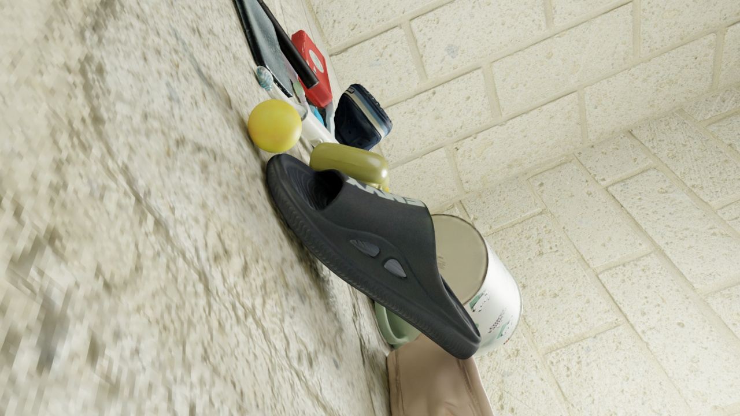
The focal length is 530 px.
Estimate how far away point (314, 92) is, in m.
0.827
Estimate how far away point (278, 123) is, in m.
0.379
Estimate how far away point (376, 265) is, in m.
0.420
